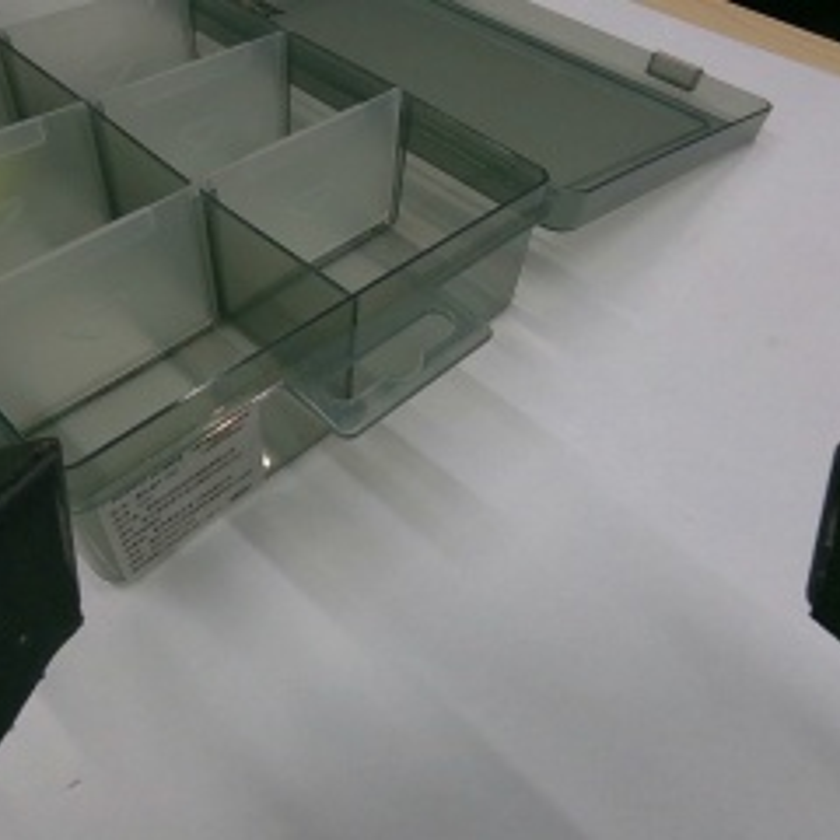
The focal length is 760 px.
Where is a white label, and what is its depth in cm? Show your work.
Pixel: (204, 481)
Opposite edges: (113, 544), (261, 443)
Apparent span = sqrt((261 - 113)^2 + (544 - 443)^2) = 179 px
Real span ≈ 3.4 cm
Distance = focal length * real span / apparent span = 760 * 3.4 / 179 = 14.4 cm
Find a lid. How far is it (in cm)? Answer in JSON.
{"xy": [607, 110], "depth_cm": 28.3}
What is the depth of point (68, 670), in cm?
14.0
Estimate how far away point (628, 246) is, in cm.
23.0
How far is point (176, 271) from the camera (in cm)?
17.5
